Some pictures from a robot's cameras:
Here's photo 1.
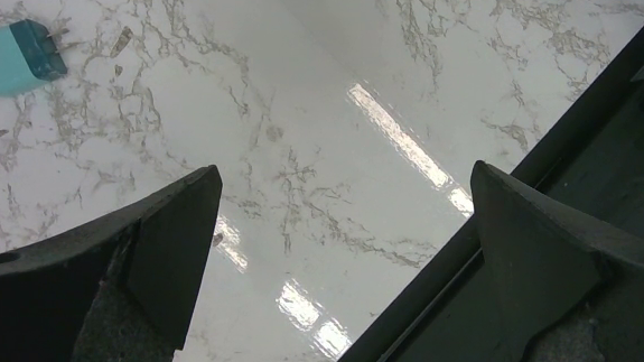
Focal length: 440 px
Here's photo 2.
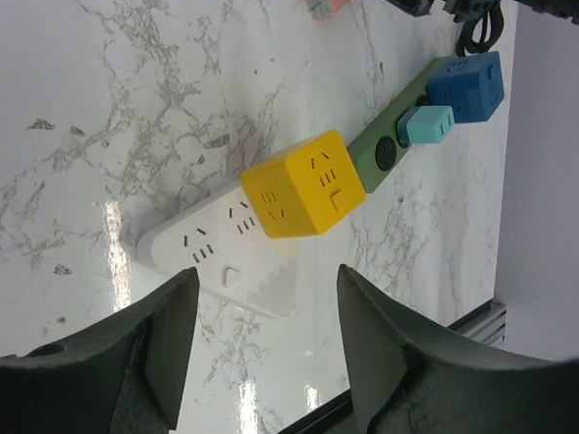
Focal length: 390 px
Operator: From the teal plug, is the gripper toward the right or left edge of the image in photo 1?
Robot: right
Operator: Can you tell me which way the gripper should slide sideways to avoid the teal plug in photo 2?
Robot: left
